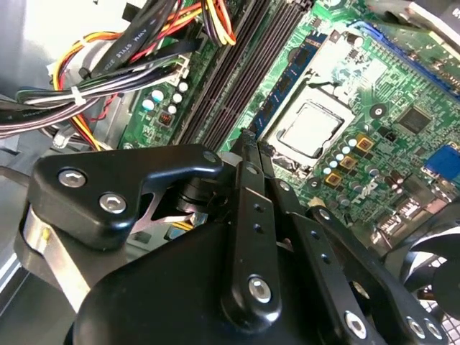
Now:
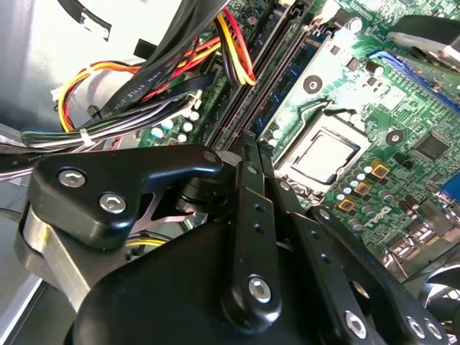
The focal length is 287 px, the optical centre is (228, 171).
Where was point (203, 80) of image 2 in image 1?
[188, 45]
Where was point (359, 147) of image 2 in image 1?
[343, 120]
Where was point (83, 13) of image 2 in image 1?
out of view
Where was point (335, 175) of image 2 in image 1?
[321, 148]
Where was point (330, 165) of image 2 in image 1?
[315, 138]
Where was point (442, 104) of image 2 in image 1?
[422, 77]
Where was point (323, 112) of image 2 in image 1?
[307, 84]
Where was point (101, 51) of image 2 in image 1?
[95, 26]
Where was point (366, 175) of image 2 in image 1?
[352, 148]
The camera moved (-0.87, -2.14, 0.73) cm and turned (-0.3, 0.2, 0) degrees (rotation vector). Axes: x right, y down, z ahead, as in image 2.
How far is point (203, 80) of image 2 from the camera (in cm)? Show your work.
Match in image 1: (188, 45)
Lens distortion: small
Without the rotation = (188, 45) rotated by (0.3, -0.2, 0) degrees = (187, 43)
Parallax in y = 43 − 80 = -37 px
Pixels from centre = 43 − 171 = -128 px
Depth = (focal length × move down − pixels from centre × move ahead) ÷ parallax = (287 × (-2.14) − (-128) × 0.73) ÷ (-37) = (-614.18 − (-93.44)) ÷ (-37) = -520.74 ÷ (-37) = 14.1 cm
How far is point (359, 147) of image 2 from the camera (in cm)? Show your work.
Match in image 1: (343, 120)
Lens distortion: small
Without the rotation = (343, 120) rotated by (0.3, -0.2, 0) degrees = (342, 119)
Parallax in y = 119 − 147 = -28 px
Pixels from centre = 119 − 171 = -52 px
Depth = (focal length × move down − pixels from centre × move ahead) ÷ parallax = (287 × (-2.14) − (-52) × 0.73) ÷ (-28) = (-614.18 − (-37.96)) ÷ (-28) = -576.22 ÷ (-28) = 20.6 cm
